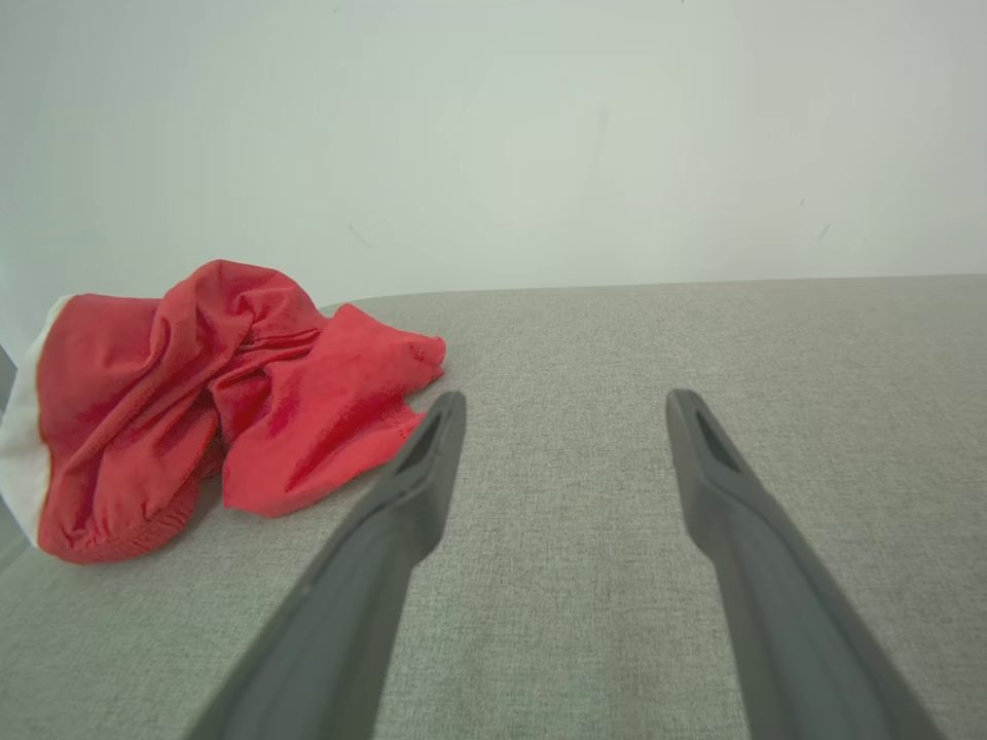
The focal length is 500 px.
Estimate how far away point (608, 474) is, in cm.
25.5
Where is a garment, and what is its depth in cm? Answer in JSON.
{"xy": [200, 381], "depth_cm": 25.6}
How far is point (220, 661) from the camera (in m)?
0.198
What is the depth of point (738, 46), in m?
0.517
